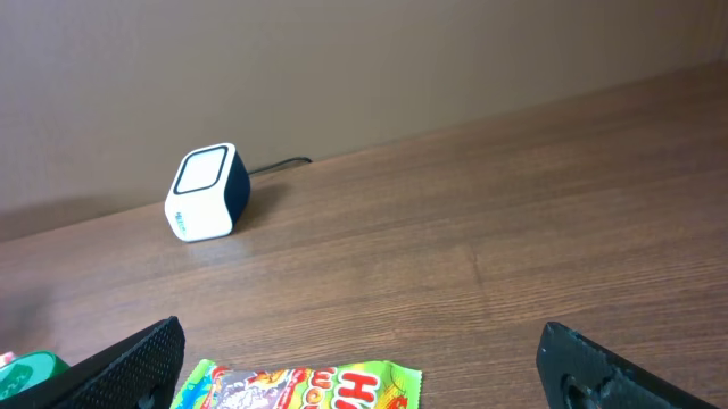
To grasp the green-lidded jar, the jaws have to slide left.
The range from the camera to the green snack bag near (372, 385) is 9 in.
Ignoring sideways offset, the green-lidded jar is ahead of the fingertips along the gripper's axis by 4 in.
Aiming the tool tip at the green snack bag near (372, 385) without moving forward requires 0 in right and 5 in down.
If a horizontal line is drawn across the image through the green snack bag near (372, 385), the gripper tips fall above it.
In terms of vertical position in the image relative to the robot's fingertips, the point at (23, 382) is further down.
